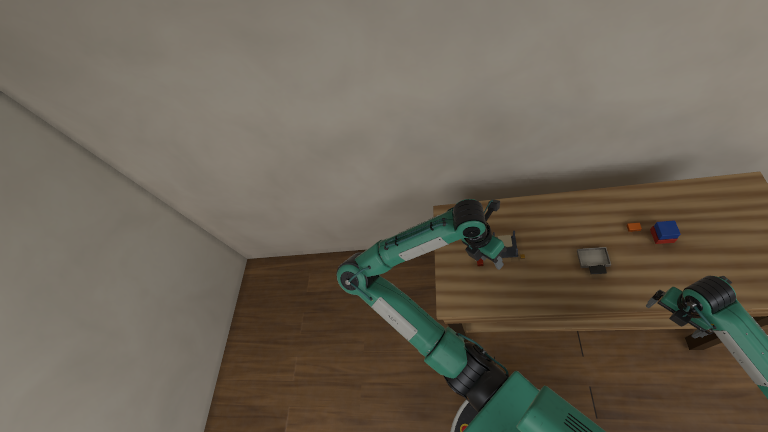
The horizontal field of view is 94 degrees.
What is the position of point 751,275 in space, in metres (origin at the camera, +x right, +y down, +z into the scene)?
(1.188, 0.192, 1.165)

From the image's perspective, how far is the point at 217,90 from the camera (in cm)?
135.5

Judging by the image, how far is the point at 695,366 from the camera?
1725 millimetres

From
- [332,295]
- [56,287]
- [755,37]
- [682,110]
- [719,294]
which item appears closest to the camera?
[719,294]

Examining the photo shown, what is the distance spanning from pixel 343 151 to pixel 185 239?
49.70 inches

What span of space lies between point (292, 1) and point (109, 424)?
198.2 cm

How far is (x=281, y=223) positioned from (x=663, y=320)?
200.9 cm

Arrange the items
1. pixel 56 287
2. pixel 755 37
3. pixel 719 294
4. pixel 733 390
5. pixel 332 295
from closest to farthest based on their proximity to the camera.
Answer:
pixel 719 294, pixel 755 37, pixel 56 287, pixel 733 390, pixel 332 295

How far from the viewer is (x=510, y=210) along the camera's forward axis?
4.938 ft

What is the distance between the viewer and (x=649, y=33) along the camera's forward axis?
1093 mm

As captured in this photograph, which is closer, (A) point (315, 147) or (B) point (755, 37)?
(B) point (755, 37)

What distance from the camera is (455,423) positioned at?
1640 millimetres

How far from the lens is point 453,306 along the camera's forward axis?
4.498 ft

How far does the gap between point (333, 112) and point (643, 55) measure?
1.072 meters

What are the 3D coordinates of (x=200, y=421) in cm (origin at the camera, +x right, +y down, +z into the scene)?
(-111.1, 124.4, 218.2)

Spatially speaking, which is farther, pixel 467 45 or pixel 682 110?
pixel 682 110

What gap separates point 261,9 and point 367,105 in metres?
0.473

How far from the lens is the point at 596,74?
1225mm

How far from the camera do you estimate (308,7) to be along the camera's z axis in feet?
3.506

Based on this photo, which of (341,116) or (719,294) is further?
(341,116)

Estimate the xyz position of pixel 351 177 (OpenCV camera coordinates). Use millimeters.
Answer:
(-162, -192, 1798)

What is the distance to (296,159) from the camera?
1.692 meters

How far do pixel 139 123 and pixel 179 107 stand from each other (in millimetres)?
241
